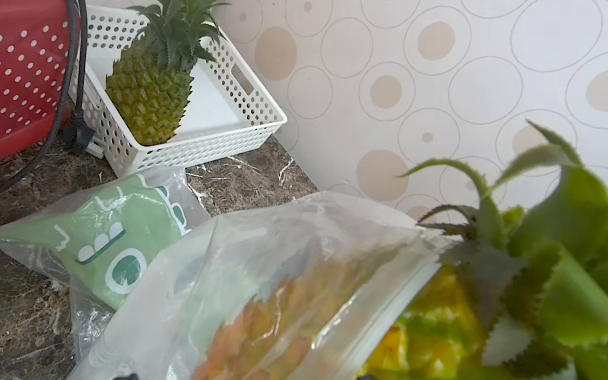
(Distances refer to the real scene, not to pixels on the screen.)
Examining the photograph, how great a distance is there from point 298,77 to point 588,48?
46.4 centimetres

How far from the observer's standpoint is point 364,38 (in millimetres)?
719

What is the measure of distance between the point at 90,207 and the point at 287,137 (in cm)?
57.4

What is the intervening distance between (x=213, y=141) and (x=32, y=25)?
0.278 meters

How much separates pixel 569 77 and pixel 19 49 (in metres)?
0.725

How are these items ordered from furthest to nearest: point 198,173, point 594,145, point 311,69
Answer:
point 311,69, point 594,145, point 198,173

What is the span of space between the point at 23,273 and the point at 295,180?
1.628 feet

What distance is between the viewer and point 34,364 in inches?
11.56

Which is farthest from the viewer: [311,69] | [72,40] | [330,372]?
[311,69]

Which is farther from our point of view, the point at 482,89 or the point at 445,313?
the point at 482,89

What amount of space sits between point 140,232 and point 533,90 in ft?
2.053

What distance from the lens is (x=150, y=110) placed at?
1.439ft

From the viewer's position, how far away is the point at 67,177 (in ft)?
1.348

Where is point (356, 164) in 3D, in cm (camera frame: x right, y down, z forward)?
(10.3, -5.1, 80.1)

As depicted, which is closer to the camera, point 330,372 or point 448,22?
point 330,372

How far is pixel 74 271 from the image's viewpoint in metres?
0.319

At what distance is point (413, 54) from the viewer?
694mm

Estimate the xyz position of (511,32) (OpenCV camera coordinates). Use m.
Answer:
(0.315, -0.231, 0.627)

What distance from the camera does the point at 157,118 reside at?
1.474 feet

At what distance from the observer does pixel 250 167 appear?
2.190 feet

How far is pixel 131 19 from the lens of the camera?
558mm

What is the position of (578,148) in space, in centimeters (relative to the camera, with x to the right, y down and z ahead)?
(41.5, -6.1, 64.0)

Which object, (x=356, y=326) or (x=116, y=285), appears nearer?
(x=356, y=326)
